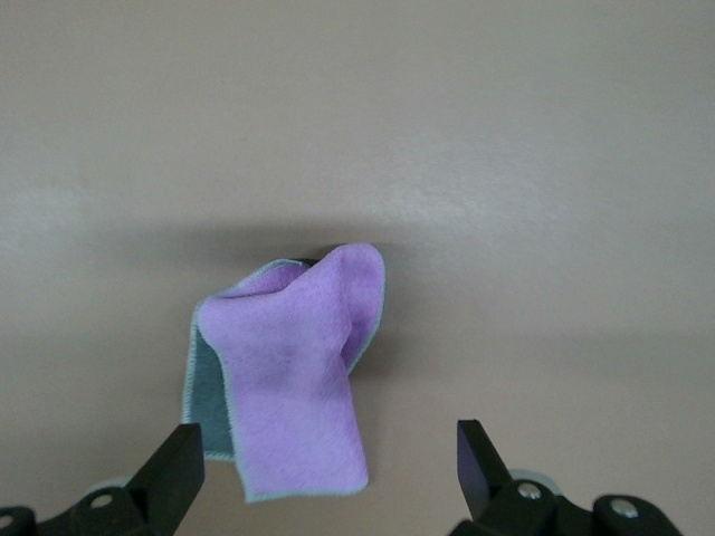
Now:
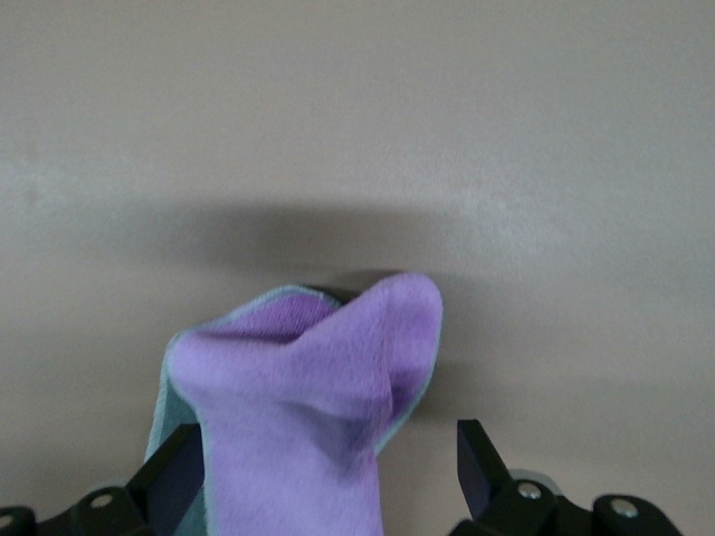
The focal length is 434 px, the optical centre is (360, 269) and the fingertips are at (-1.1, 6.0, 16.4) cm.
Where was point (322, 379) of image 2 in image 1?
[304, 309]
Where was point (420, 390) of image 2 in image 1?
[374, 324]
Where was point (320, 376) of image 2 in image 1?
[303, 307]
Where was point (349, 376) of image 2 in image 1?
[321, 306]
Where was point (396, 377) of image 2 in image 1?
[355, 315]
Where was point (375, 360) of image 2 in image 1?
[337, 295]
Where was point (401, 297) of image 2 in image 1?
[351, 256]
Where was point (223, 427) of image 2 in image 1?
[239, 362]
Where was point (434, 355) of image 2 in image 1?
[381, 299]
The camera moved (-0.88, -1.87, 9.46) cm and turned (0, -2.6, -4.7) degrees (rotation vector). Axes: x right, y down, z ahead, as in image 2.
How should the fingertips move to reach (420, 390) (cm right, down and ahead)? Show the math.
In image 1: (374, 324)
Lens distortion: small
Corrected for the turn = (374, 324) rotated by (0, 2.6, 4.7) degrees = (389, 326)
Disparity in y = 326 − 390 = -64 px
Pixels from centre = 326 − 269 = 57 px
Depth = (focal length × move down − pixels from centre × move ahead) / disparity = (434 × (-1.87) − 57 × 9.46) / (-64) = (-811.58 − 539.22) / (-64) = -1350.8 / (-64) = 21.1 cm
Right of the camera = (x − centre x) × depth / focal length = (420 − 360) × 21.1 / 434 = 2.9 cm
Down from the camera = (y − centre y) × depth / focal length = (390 − 269) × 21.1 / 434 = 5.9 cm
Offset = (right, down, depth) − fingertips = (2.9, 5.9, 21.1) − (-1.1, 6.0, 16.4) = (4.0, -0.1, 4.7) cm
Would closing now pinch that exact spot? no
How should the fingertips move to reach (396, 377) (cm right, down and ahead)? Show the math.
In image 1: (355, 315)
Lens distortion: small
Corrected for the turn = (355, 315) rotated by (0, 2.6, 4.7) degrees = (371, 315)
Disparity in y = 315 − 377 = -62 px
Pixels from centre = 315 − 269 = 46 px
Depth = (focal length × move down − pixels from centre × move ahead) / disparity = (434 × (-1.87) − 46 × 9.46) / (-62) = (-811.58 − 435.16) / (-62) = -1246.74 / (-62) = 20.1 cm
Right of the camera = (x − centre x) × depth / focal length = (396 − 360) × 20.1 / 434 = 1.7 cm
Down from the camera = (y − centre y) × depth / focal length = (377 − 269) × 20.1 / 434 = 5.0 cm
Offset = (right, down, depth) − fingertips = (1.7, 5.0, 20.1) − (-1.1, 6.0, 16.4) = (2.8, -1.0, 3.7) cm
Would closing now pinch that exact spot? no
